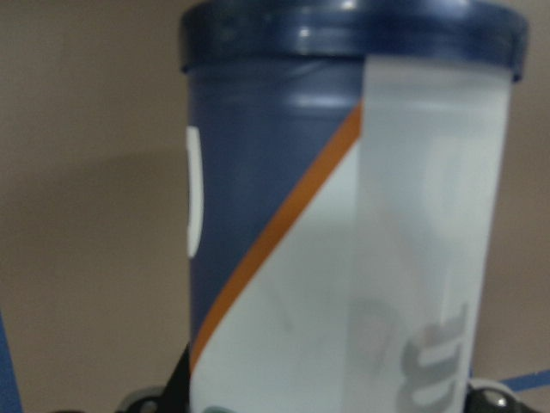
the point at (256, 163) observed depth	8.7 cm
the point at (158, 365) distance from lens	20.0 cm
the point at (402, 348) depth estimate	9.7 cm
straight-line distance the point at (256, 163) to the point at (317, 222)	1.8 cm
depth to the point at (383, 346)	9.4 cm
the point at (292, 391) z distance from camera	9.2 cm
